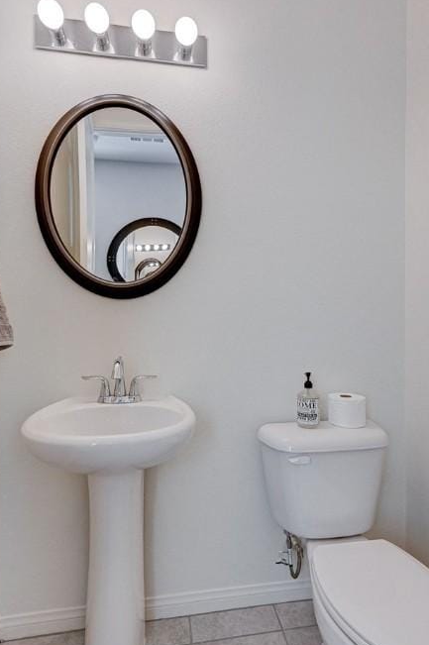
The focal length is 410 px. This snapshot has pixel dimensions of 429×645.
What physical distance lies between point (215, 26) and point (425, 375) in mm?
1473

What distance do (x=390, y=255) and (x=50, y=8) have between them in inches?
57.0

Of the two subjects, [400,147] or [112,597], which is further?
[400,147]

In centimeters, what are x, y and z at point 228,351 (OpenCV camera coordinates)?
(5, 10, 149)

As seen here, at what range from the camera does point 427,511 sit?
1475 mm

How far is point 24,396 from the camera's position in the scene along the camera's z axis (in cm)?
139

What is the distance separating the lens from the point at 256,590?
154 cm

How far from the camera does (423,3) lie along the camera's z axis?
1433 millimetres

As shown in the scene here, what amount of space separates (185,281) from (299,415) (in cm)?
62

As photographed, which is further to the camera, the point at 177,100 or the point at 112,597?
the point at 177,100

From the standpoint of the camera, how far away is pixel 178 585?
1.49 meters

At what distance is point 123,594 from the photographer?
3.92 feet

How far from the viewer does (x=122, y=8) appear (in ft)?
4.54

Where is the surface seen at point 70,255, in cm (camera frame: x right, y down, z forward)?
(-48, -23, 137)

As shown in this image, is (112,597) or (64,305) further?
(64,305)

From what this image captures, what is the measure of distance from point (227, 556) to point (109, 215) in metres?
1.30

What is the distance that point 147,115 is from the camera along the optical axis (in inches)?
54.8

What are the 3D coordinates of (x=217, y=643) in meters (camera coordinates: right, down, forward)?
(0.01, 1.05, 1.37)

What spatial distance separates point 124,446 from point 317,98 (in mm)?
1389

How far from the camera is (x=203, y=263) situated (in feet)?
4.80

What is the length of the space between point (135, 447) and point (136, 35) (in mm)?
1310
